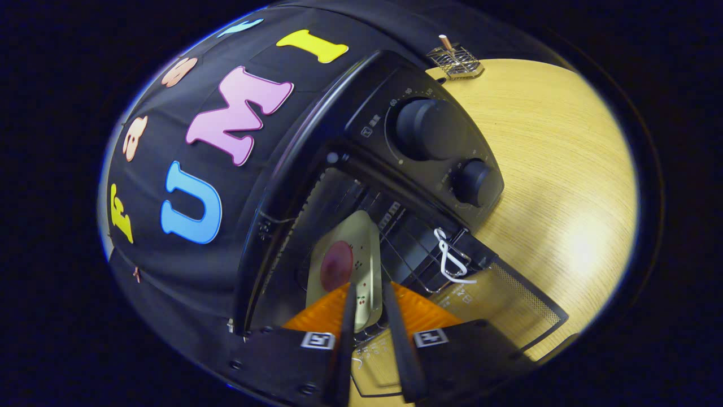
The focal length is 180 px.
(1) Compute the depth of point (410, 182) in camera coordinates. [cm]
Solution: roughly 9.9cm
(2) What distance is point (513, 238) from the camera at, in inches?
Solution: roughly 5.4in
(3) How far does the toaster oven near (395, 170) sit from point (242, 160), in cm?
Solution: roughly 61.4cm
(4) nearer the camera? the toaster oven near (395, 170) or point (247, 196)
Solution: the toaster oven near (395, 170)
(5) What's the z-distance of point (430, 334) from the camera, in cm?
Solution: roughly 5.8cm
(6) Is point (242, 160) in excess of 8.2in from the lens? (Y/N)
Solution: Y
